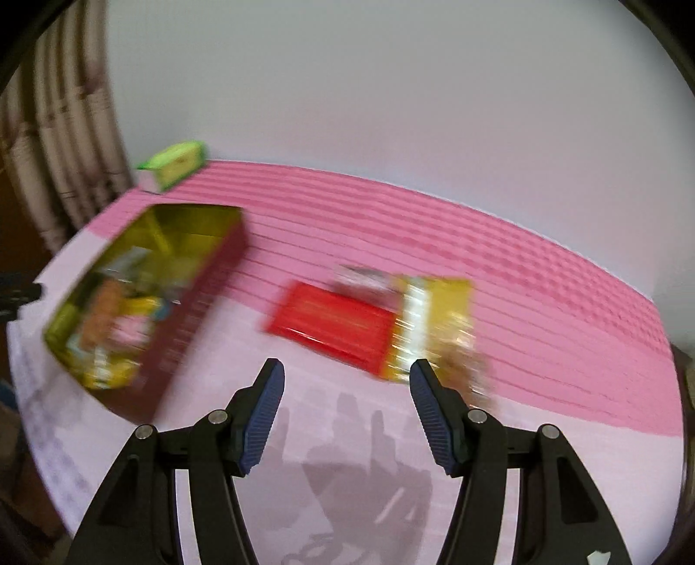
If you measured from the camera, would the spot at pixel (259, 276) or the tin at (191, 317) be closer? tin at (191, 317)
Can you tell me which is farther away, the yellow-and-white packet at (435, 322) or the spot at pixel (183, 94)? spot at pixel (183, 94)
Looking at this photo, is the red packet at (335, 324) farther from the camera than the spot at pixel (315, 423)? yes
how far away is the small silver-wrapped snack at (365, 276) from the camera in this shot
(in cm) 22.2
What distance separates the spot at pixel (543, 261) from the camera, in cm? 30.0
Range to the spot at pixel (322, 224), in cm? 32.2
